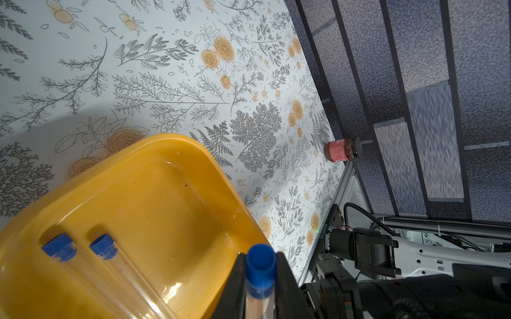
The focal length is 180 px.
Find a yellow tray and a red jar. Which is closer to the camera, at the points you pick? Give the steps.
Yellow tray: pixel (158, 196), depth: about 21.2 cm
Red jar: pixel (341, 150), depth: about 48.1 cm
Compare the depths: 21.2 < 48.1
Closer: yellow tray
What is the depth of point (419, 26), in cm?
39.6
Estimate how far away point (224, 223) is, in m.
0.262
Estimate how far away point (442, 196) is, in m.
0.558
